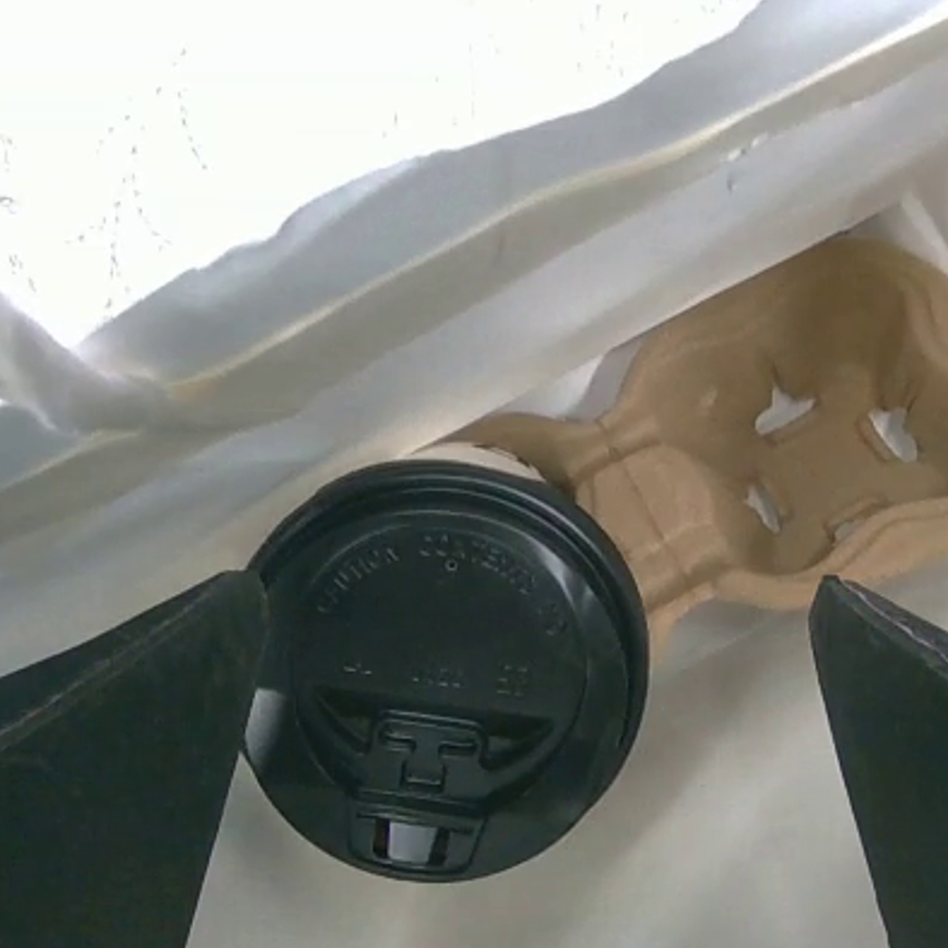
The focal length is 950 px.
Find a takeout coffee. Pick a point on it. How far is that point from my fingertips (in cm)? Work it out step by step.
Where the fingertips would meet: at (537, 599), depth ~ 14.9 cm
Takeout coffee: at (446, 658), depth ~ 18.6 cm
Ahead = object depth - fingertip depth = 18.6 - 14.9 = 3.7 cm
Right of the fingertips ~ -1.8 cm
Down from the fingertips ~ 1.6 cm
Distance = sqrt(ahead**2 + right**2 + down**2) = sqrt(3.7**2 + (-1.8)**2 + 1.6**2) = 4.4 cm
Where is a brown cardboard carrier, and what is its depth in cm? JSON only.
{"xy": [831, 441], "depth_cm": 29.6}
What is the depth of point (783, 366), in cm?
29.6
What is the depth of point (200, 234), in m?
0.32
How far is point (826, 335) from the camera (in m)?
0.29
